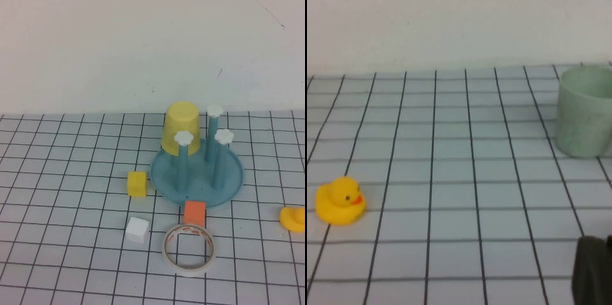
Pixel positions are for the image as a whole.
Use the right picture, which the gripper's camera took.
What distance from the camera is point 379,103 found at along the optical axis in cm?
50.3

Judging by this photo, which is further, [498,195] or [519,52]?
[519,52]

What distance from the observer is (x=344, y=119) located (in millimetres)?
472

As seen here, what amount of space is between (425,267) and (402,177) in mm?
113

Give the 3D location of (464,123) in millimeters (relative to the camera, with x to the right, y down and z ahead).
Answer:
(6, -37, 474)

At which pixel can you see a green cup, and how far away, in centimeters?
(592, 111), 37.9 centimeters

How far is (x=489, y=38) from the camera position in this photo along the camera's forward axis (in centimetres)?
55.4

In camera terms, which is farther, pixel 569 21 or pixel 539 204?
pixel 569 21

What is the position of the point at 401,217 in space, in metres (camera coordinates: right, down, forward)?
(-0.054, 0.060, 0.352)

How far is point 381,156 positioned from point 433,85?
0.545ft

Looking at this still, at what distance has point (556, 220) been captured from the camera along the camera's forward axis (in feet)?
1.169

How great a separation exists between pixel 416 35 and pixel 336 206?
298 mm

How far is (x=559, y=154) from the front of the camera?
430 millimetres

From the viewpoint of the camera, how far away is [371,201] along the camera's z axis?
1.204 ft

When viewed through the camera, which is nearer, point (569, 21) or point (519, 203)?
point (519, 203)

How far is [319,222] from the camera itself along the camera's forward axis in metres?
0.344

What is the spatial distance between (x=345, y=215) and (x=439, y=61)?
0.309 metres

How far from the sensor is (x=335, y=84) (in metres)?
0.538
